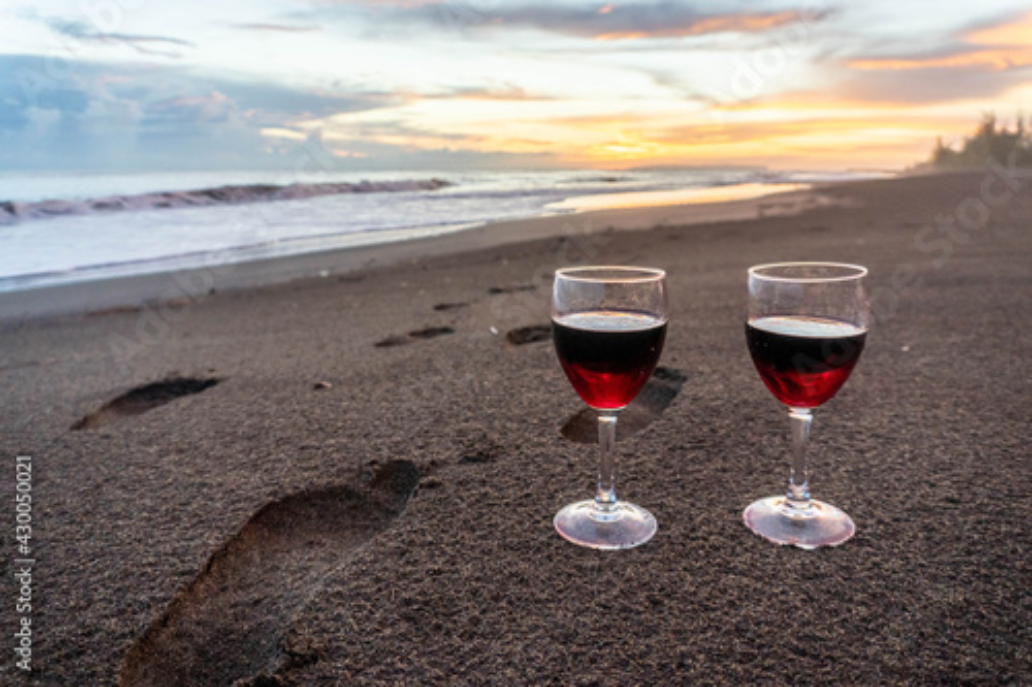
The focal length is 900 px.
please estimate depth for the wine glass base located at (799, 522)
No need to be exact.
Approx. 49cm
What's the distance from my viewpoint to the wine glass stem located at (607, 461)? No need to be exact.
Approx. 50cm
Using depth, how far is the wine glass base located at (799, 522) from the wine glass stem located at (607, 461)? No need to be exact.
Approx. 11cm
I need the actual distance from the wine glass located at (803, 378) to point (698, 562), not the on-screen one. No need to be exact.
Approx. 12cm
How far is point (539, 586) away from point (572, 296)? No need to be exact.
Approx. 16cm
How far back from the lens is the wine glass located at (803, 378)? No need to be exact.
Approx. 49cm
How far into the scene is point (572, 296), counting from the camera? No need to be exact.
Approx. 50cm
